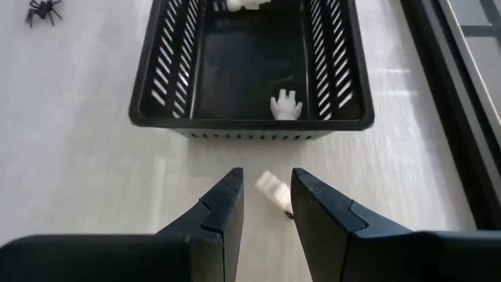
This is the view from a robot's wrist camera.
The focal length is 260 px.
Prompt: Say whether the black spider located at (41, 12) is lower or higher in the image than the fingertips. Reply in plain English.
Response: In the image, the black spider located at (41, 12) appears higher than the fingertips.

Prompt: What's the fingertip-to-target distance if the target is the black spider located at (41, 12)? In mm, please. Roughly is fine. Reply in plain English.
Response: About 245 mm straight-line.

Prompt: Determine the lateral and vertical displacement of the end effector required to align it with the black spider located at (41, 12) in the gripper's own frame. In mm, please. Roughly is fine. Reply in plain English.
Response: It's 185 mm to the left and 81 mm up.

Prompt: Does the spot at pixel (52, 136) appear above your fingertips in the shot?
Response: Yes.

